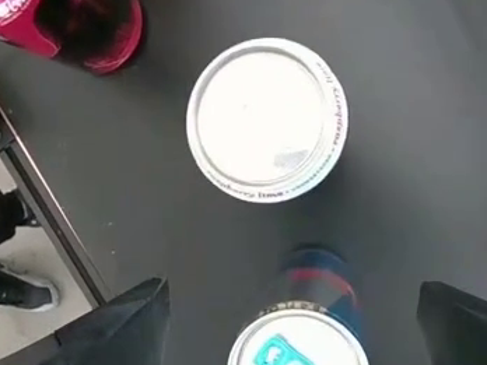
jaw tips to the pinkish-red can located at (58, 7) forward along the gripper's pointing direction	0.14 m
TCP line-up move for the pinkish-red can located at (58, 7)	left: 0.10 m, then up: 0.07 m
